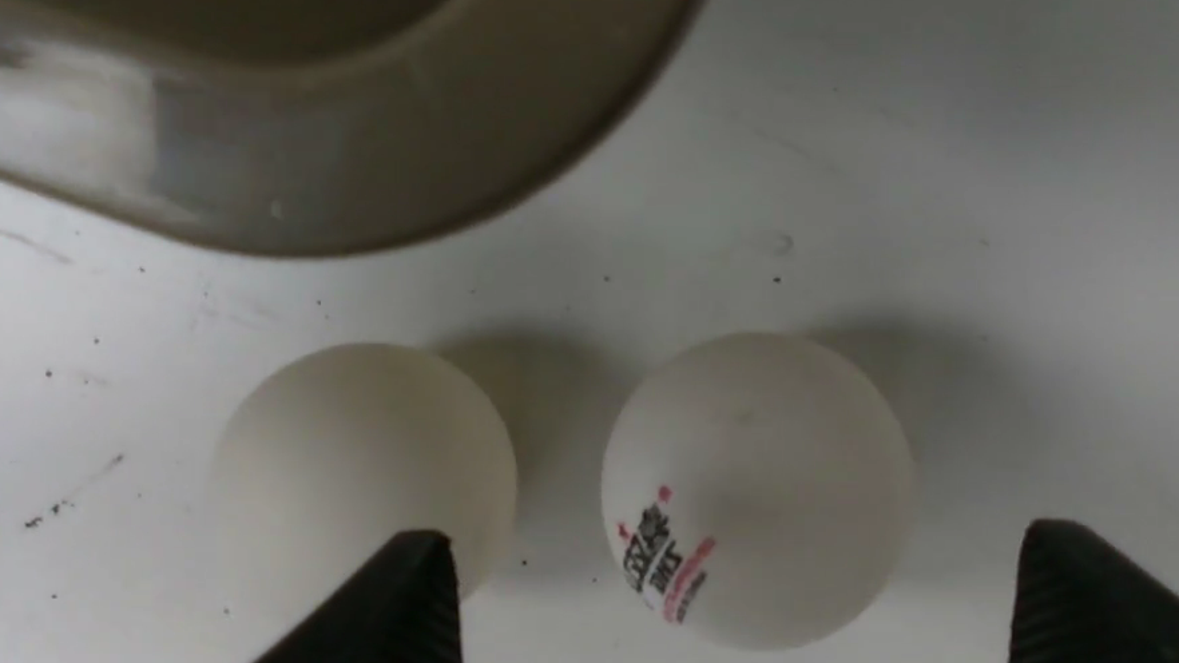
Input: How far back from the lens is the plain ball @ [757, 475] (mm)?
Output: 139 millimeters
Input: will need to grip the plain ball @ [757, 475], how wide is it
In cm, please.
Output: 3.8 centimeters
